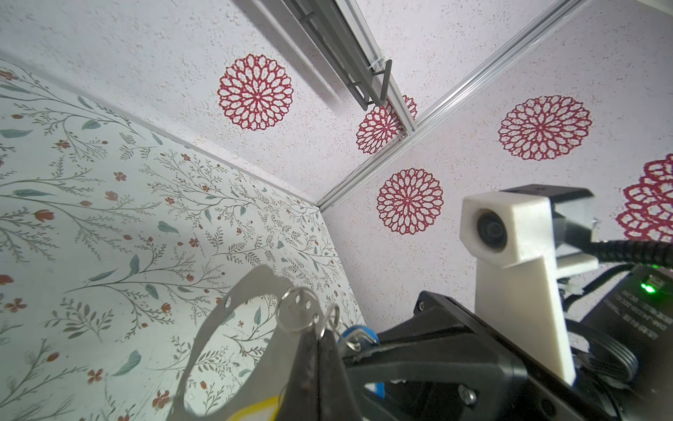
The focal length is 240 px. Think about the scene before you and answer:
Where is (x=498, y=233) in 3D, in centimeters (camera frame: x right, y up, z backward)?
(9.3, -1.2, -11.9)

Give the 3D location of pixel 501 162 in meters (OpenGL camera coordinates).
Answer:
(0.503, 0.117, -0.637)

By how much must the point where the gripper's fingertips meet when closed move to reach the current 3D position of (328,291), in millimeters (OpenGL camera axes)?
(33, -157, -531)

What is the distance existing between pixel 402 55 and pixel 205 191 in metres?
0.557

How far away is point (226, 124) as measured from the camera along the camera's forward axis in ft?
1.864

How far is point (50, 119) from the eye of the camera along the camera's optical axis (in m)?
0.330

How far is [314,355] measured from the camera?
78 millimetres

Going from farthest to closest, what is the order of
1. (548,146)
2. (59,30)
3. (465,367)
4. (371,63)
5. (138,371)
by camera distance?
(548,146) > (371,63) > (59,30) > (138,371) > (465,367)

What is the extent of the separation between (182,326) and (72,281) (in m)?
0.127

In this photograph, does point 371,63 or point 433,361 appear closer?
point 433,361

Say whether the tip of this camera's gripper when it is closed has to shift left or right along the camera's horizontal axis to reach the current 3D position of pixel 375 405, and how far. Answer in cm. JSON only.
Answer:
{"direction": "right", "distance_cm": 3.0}

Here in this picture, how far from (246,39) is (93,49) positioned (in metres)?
0.249

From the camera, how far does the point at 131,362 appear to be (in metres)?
0.256

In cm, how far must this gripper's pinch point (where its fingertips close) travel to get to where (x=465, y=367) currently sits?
7.6

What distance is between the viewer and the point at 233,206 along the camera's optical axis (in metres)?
0.524

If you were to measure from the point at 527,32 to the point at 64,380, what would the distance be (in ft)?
3.615

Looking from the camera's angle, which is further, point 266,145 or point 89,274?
point 266,145

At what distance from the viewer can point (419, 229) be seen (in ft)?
2.369

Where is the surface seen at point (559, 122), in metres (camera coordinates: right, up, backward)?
(0.603, 0.199, -0.582)

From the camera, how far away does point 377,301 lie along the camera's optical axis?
744 millimetres

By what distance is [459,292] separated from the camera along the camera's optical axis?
0.624 metres

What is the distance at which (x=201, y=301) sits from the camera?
35.2cm

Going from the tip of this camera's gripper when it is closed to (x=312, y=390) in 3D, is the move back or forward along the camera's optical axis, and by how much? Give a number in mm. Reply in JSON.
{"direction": "back", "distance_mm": 29}

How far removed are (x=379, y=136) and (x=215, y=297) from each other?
0.657 meters

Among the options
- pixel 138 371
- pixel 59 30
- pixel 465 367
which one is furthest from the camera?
pixel 59 30

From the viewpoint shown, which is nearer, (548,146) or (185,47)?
(185,47)

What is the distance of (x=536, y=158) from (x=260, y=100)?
0.701m
